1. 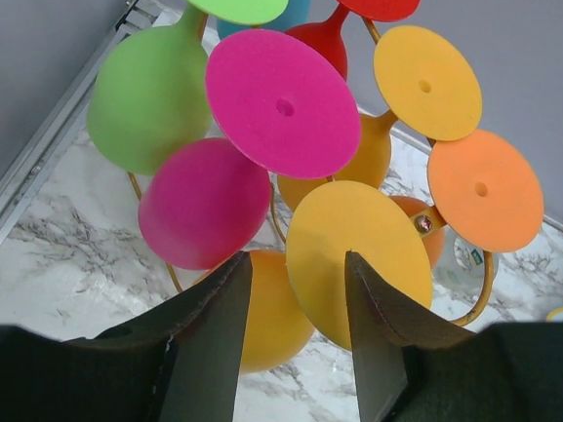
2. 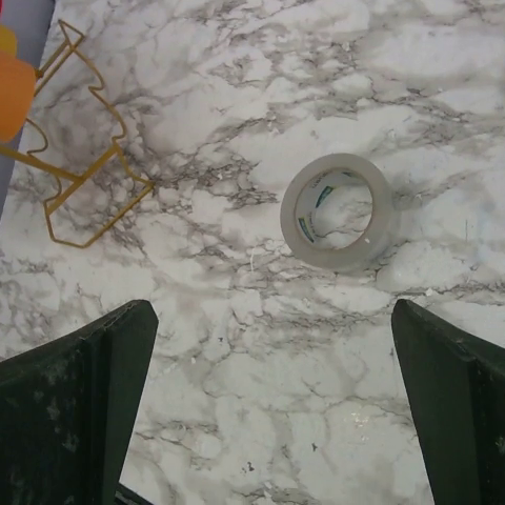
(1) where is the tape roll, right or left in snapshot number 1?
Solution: right
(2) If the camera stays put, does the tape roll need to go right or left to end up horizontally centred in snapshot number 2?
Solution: left
